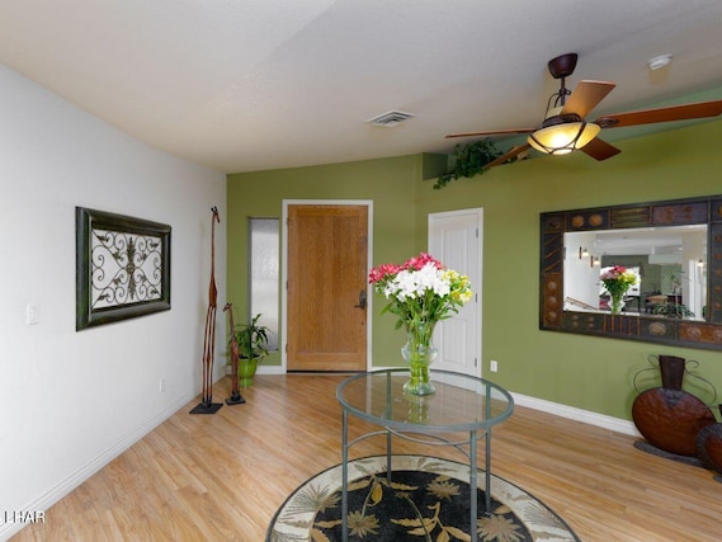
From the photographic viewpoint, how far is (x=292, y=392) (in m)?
3.89

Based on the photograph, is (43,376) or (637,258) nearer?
(43,376)

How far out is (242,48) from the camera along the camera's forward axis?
1837 millimetres

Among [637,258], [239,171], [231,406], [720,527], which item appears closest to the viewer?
[720,527]

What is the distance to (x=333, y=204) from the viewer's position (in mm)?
4514

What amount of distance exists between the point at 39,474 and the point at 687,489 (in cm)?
390

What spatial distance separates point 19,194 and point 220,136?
1.50 meters

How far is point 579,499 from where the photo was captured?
2.13m

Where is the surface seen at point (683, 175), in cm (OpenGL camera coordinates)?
(245, 72, -271)

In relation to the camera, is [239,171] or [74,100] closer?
[74,100]

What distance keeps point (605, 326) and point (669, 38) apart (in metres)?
2.12

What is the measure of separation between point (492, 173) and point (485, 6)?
2.20 m

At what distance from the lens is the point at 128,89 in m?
2.14

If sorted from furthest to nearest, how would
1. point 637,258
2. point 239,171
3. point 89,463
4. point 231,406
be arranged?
point 239,171, point 231,406, point 637,258, point 89,463

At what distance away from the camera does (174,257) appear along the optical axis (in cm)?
340

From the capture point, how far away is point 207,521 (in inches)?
76.8

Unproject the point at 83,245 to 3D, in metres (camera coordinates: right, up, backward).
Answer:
(-1.81, 0.17, -2.31)

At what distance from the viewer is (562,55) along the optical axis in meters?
2.14

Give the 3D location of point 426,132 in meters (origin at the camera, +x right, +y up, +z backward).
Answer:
(0.65, 1.36, -3.49)

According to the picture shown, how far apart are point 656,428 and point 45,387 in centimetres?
414

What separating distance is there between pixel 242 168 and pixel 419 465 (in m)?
3.60

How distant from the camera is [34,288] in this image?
2017 millimetres

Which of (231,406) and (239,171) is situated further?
(239,171)
